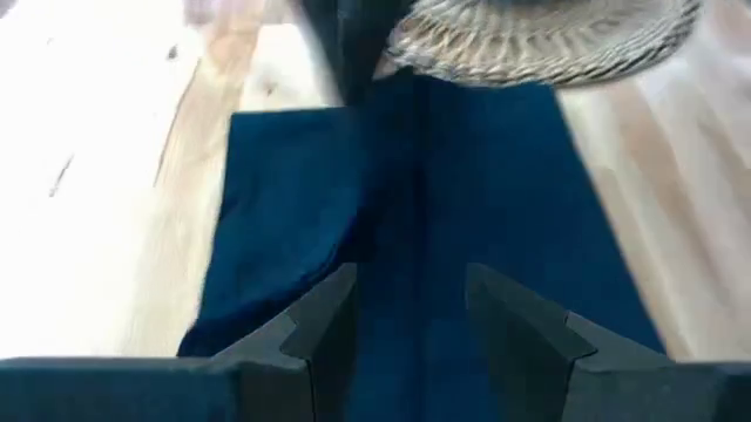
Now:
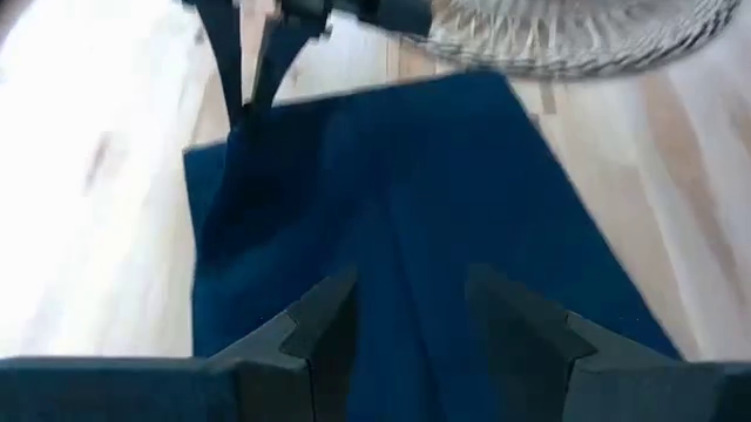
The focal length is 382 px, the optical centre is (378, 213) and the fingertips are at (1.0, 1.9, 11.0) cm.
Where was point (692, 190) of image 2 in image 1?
[669, 192]
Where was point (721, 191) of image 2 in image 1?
[696, 193]
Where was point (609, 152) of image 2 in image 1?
[585, 156]
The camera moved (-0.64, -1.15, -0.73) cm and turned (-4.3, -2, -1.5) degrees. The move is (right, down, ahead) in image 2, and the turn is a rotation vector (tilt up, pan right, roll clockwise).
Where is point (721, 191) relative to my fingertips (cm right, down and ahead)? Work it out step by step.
Same point in image 1: (696, 193)
Lens distortion: small
With the camera's turn undone = (696, 193) rotated by (4.3, 2, 1.5) degrees = (722, 172)
Shift in y = 172 - 191 = -19 px
Pixels from centre = 172 - 213 = -41 px
Depth = (focal length × move down - pixels from centre × move ahead) / shift = (382 × (-1.15) - (-41) × (-0.73)) / (-19) = (-439.3 - 29.93) / (-19) = -469.23 / (-19) = 24.7 cm
Right of the camera ≈ 22.5 cm
Down from the camera ≈ -1.5 cm
Offset = (right, down, depth) - fingertips = (22.5, -1.5, 24.7) - (1.0, 1.9, 11.0) = (21.5, -3.4, 13.7) cm
Between the fingers? no
